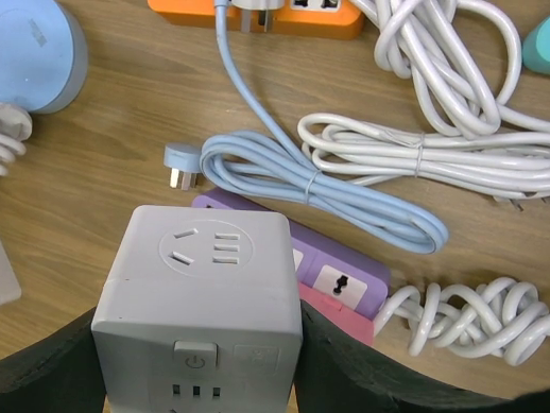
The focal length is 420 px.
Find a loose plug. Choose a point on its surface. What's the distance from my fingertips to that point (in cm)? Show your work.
Where the fingertips would meet: pixel (201, 310), depth ≈ 14.9 cm
Loose plug: pixel (181, 168), depth ≈ 32.9 cm
Forward = object depth - fingertip depth = 32.9 - 14.9 = 18.0 cm
Right of the fingertips ≈ -2.3 cm
Down from the fingertips ≈ -8.8 cm
Distance = √(forward² + right² + down²) = √(18.0² + (-2.3)² + (-8.8)²) = 20.2 cm
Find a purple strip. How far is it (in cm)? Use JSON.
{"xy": [343, 279], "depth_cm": 29.7}
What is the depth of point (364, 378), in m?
0.080
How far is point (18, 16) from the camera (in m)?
0.353
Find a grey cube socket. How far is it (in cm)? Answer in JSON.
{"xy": [202, 264], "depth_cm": 13.1}
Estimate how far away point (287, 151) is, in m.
0.309
